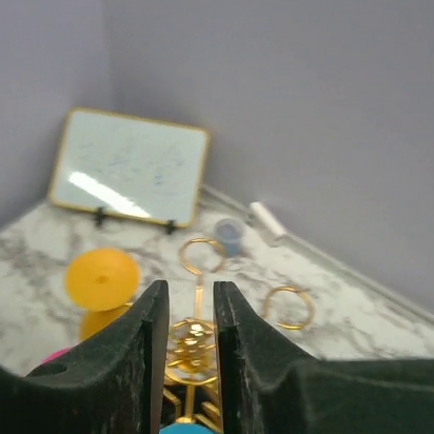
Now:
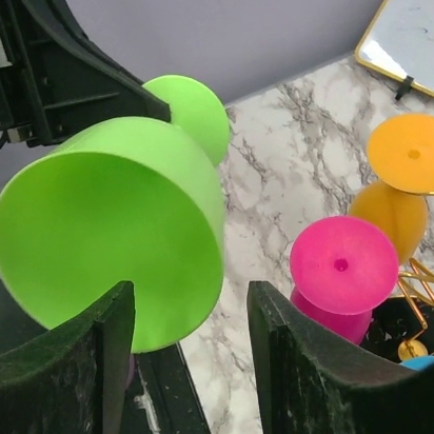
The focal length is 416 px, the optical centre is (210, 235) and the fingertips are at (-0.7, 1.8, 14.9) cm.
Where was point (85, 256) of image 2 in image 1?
out of view
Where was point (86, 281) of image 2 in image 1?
out of view
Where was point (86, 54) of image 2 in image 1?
out of view
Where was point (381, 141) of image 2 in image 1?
[75, 276]
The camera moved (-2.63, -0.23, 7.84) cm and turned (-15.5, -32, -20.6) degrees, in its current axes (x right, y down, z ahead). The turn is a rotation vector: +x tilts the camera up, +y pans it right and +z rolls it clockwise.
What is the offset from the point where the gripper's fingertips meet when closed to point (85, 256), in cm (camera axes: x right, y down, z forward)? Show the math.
Same point in image 1: out of view, so can't triangulate
Depth by eye ≈ 17.2 cm
Right of the camera = (x - centre x) × depth / focal length = (85 - 210) × 17.2 / 416 = -5.2 cm
Down from the camera = (y - centre y) × depth / focal length = (256 - 235) × 17.2 / 416 = 0.9 cm
Offset = (right, down, depth) - fingertips = (-5.2, 0.9, 17.2) - (-0.7, 1.8, 14.9) = (-4.5, -0.9, 2.3) cm
If I closed now, would that point be between the fingertips? no
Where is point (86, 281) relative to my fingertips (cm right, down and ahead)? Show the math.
Same point in image 1: out of view, so can't triangulate
Depth by eye ≈ 17.2 cm
Right of the camera = (x - centre x) × depth / focal length = (86 - 210) × 17.2 / 416 = -5.1 cm
Down from the camera = (y - centre y) × depth / focal length = (281 - 235) × 17.2 / 416 = 1.9 cm
Offset = (right, down, depth) - fingertips = (-5.1, 1.9, 17.2) - (-0.7, 1.8, 14.9) = (-4.4, 0.1, 2.3) cm
If I closed now, would that point be between the fingertips? no
